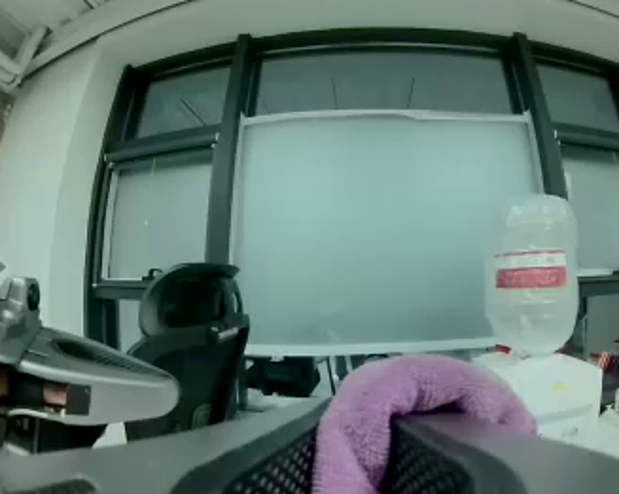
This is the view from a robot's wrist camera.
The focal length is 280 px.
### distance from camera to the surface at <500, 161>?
Around 4.1 feet.

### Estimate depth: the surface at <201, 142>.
Around 4.9 feet.

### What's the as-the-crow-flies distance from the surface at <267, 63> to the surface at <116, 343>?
Around 6.6 feet.

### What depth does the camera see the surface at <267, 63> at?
Around 5.5 feet.

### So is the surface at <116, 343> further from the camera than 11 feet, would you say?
No.

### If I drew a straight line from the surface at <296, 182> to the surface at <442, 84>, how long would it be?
Around 3.4 feet.

